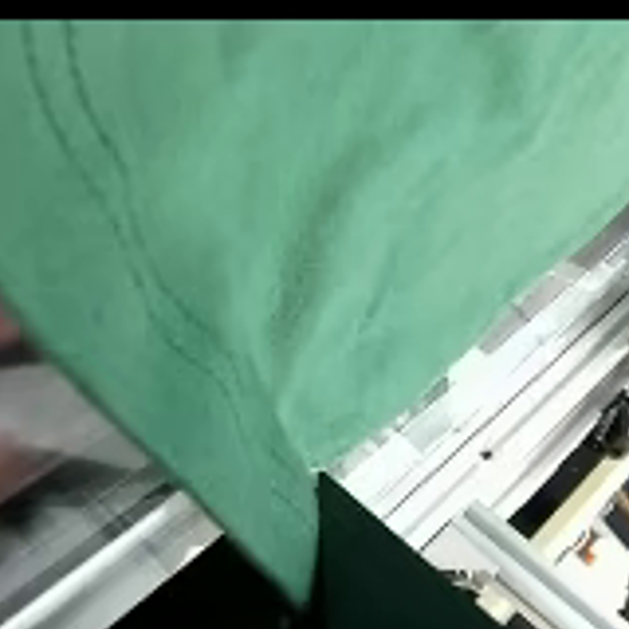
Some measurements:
far object the spot at 406,524 vs the spot at 599,375: the spot at 599,375
the spot at 544,505 camera depth: 79.3 cm
the spot at 571,599 depth (from camera): 40.8 cm
